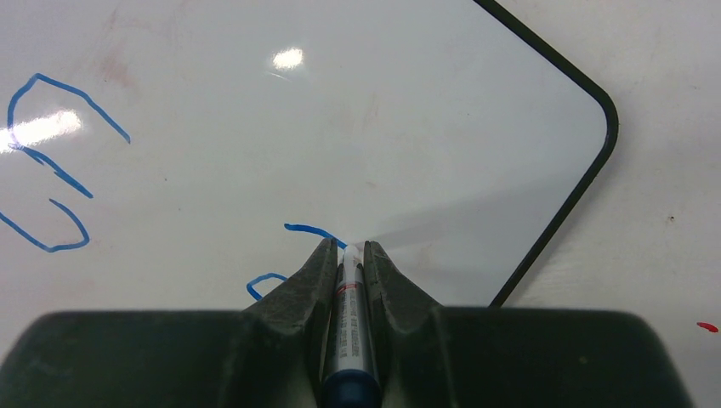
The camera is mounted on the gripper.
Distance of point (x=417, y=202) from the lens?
18.3 cm.
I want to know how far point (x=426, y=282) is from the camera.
19.3 cm.
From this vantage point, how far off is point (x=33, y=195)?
16.5 cm.
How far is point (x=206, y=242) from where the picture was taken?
17.7 cm.
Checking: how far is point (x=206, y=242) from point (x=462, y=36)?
15.5 cm.
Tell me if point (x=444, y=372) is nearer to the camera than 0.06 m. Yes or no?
Yes.
